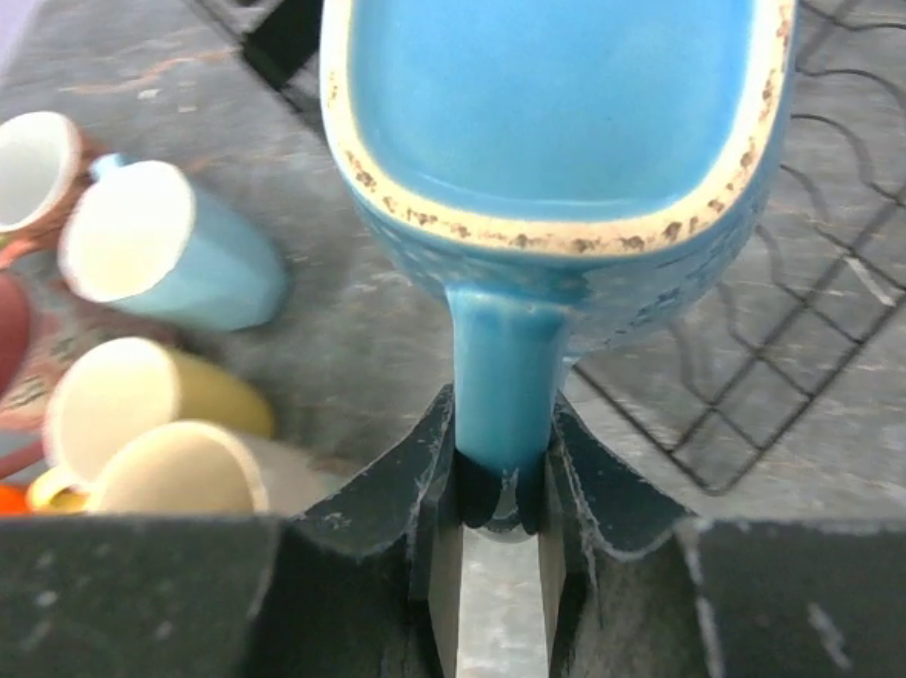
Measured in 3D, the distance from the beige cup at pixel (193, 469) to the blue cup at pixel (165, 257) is 4.5 inches.
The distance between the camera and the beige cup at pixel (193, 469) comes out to 12.2 inches.
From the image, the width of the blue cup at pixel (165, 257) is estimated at 3.1 inches.
